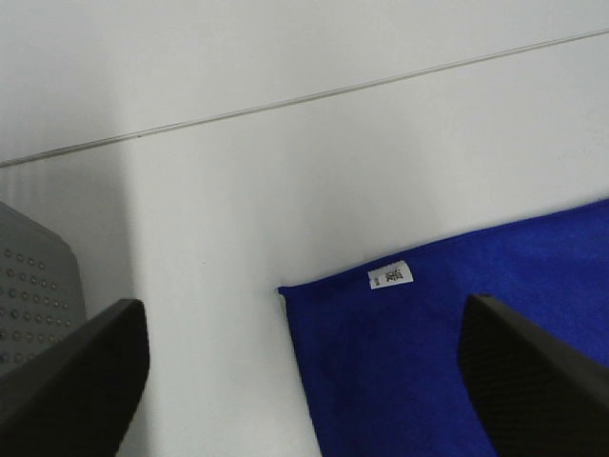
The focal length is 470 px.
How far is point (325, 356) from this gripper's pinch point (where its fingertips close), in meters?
0.185

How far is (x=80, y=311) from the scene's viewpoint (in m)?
0.297

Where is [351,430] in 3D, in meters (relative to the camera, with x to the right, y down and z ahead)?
(0.029, 0.132, 0.281)

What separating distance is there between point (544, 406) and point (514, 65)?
0.331 metres

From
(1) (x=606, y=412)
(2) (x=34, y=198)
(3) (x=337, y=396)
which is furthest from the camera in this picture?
(2) (x=34, y=198)

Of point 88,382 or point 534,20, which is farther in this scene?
point 534,20

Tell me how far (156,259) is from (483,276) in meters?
0.218

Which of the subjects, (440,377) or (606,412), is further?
(440,377)

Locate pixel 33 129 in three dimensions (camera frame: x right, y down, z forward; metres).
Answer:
(-0.202, -0.059, 0.357)

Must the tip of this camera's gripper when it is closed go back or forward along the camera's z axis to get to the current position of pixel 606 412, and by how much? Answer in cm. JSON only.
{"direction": "back", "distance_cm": 5.1}

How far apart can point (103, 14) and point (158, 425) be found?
31.6 centimetres

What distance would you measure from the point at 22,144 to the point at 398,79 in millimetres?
286

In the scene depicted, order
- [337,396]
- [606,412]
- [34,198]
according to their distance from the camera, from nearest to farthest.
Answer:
[606,412] → [337,396] → [34,198]

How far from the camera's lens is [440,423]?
0.280m

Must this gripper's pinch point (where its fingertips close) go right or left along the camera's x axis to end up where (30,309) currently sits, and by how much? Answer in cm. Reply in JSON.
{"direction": "left", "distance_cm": 13.3}

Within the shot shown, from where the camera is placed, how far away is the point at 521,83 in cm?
35.4

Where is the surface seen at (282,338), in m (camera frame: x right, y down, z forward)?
(-0.013, 0.083, 0.301)

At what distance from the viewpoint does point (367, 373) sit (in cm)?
29.0

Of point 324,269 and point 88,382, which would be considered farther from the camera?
point 324,269

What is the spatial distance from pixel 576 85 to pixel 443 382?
0.238 metres

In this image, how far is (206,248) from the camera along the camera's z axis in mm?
322

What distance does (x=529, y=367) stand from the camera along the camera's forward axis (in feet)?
0.295

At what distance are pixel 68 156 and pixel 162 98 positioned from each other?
0.081 metres

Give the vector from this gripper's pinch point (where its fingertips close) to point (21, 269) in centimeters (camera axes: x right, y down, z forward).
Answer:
(-13.9, -0.1, 11.4)

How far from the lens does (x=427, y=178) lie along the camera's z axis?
1.089 ft

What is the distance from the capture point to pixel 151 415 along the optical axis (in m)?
0.289

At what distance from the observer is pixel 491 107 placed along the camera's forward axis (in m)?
0.348
